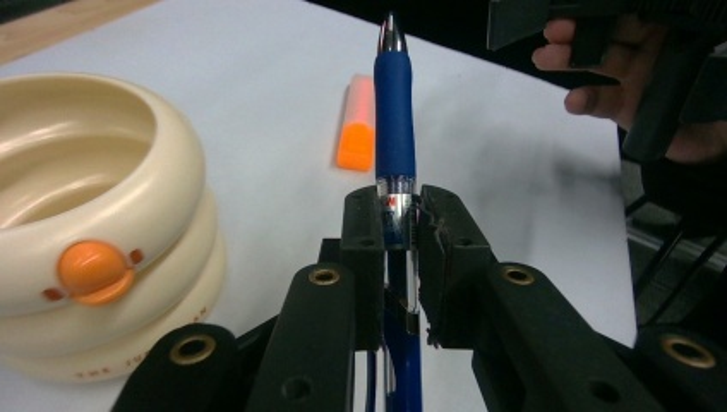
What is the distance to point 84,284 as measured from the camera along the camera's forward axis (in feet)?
0.351

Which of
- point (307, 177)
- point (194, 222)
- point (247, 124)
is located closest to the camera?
point (194, 222)

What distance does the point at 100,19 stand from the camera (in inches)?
15.75

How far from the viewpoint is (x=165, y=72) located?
324 millimetres

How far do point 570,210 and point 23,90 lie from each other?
1.079 feet

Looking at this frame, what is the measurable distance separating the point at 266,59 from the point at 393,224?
32.8 cm

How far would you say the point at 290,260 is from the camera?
0.222m

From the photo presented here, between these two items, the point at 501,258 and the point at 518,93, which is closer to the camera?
the point at 501,258

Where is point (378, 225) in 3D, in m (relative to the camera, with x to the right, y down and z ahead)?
(0.003, 0.004, 0.081)

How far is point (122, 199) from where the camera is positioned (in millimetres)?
114

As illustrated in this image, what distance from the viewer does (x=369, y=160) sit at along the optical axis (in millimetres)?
275

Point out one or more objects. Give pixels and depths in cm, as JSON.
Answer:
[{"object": "pen", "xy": [395, 103], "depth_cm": 9.4}]

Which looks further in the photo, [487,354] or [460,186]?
[460,186]

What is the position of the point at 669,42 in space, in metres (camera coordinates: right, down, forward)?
(0.161, -0.087, 0.195)

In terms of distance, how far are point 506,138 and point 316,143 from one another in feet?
0.564

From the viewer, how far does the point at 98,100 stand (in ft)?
0.510

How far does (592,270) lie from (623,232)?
55 mm

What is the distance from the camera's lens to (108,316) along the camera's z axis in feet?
0.424
